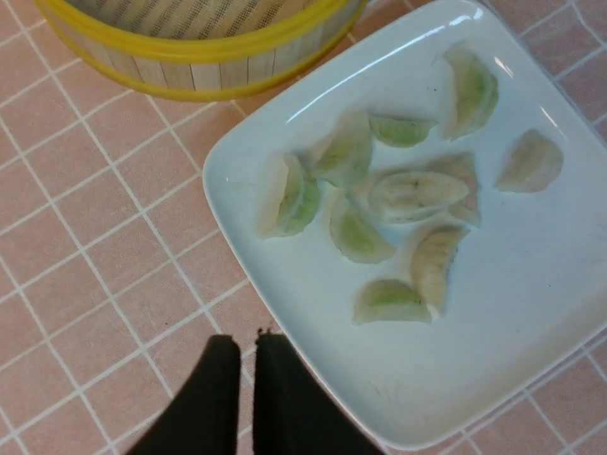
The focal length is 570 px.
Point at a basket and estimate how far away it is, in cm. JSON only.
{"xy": [196, 49], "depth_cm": 33.1}
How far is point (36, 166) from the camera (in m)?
0.390
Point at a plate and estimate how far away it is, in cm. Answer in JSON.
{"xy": [416, 376], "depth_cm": 35.7}
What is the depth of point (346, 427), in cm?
8.1
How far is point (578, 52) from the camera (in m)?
0.401
